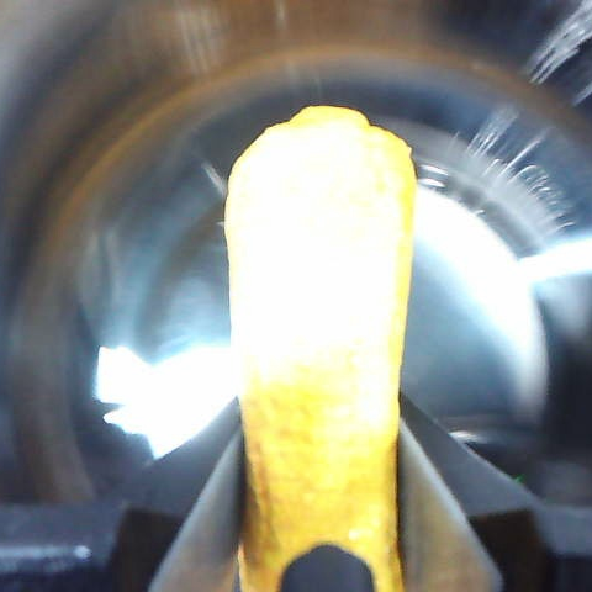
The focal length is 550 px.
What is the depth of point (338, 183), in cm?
9.5
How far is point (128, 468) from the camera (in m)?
0.204
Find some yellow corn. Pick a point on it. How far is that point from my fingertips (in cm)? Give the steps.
Where the fingertips would meet: at (319, 401), depth: about 13.4 cm
Yellow corn: at (321, 284), depth: about 9.6 cm
Ahead = object depth - fingertip depth = 9.6 - 13.4 = -3.8 cm
Right of the fingertips: about 0.0 cm
Down from the fingertips: about -2.8 cm
Distance = sqrt(ahead^2 + right^2 + down^2) = sqrt((-3.8)^2 + 0.0^2 + (-2.8)^2) = 4.7 cm
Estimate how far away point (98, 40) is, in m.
0.160
